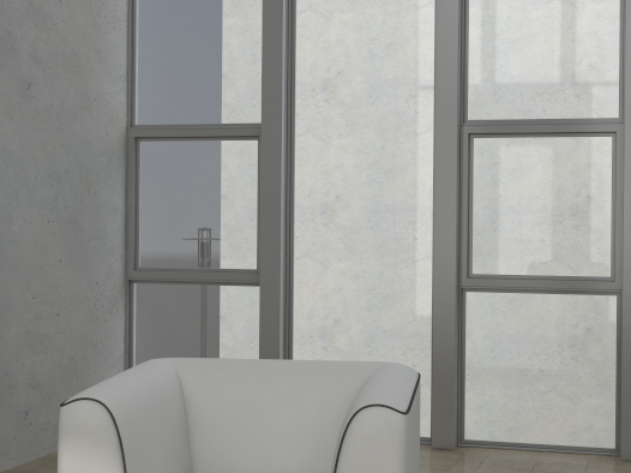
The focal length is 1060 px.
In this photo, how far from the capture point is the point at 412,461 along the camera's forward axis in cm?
256

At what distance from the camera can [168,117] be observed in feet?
19.0

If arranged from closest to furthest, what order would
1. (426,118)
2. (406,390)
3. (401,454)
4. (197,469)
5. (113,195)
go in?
1. (401,454)
2. (406,390)
3. (197,469)
4. (426,118)
5. (113,195)

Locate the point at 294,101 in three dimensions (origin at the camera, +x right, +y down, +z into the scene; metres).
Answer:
(-0.11, -0.70, 5.56)

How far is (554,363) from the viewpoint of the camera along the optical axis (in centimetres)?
516

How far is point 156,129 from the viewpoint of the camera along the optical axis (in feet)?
19.0

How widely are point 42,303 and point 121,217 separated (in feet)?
2.79

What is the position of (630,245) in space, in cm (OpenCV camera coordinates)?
(148, 4, 493)

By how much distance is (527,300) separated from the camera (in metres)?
5.20

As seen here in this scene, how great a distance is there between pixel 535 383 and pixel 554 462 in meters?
0.44

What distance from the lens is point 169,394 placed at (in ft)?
9.48

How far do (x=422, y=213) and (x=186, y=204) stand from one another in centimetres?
130

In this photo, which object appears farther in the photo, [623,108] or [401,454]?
[623,108]

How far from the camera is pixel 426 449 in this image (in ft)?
17.1

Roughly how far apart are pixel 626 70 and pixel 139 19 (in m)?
2.61

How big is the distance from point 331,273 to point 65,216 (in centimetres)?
135

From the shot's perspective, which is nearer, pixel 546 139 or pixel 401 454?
pixel 401 454

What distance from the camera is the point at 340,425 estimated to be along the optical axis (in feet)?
9.63

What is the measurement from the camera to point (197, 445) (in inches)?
117

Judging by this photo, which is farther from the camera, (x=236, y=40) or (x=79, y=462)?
(x=236, y=40)

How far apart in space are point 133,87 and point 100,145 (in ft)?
1.53

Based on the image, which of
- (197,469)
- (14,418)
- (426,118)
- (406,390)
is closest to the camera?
(406,390)

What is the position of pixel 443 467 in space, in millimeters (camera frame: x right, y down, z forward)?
(583, 1052, 4825)
